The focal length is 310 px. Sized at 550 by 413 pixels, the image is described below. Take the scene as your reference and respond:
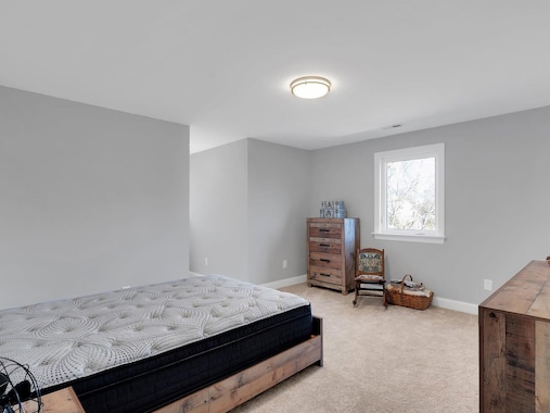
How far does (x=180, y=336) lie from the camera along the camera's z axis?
1780 millimetres

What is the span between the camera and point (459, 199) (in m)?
3.82

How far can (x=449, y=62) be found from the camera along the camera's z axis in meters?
2.24

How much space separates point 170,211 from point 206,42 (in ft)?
7.67

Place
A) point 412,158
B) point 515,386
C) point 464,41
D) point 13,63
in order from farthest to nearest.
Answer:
point 412,158
point 13,63
point 464,41
point 515,386

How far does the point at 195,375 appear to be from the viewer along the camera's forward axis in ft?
5.78

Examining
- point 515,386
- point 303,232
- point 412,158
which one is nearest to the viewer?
point 515,386

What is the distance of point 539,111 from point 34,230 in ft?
17.2

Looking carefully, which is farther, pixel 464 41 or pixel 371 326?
pixel 371 326

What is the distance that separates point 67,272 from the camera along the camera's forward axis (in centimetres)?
317

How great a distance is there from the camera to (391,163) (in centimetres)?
462

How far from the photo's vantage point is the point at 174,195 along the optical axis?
13.0ft

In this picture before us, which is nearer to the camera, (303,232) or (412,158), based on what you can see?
(412,158)

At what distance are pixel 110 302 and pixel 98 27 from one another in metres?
1.84

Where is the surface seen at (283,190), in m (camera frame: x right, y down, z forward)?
(0.16, -0.26, 5.26)

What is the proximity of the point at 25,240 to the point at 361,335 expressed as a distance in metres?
3.32

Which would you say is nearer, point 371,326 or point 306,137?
point 371,326

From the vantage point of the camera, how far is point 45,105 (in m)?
3.10

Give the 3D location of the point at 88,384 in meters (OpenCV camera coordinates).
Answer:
(-0.82, 0.79, 1.43)

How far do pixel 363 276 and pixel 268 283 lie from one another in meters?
1.53

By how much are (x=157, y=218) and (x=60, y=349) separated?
2.34m

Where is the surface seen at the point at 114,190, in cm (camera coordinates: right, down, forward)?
(-174, -17, 350)

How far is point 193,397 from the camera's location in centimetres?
173
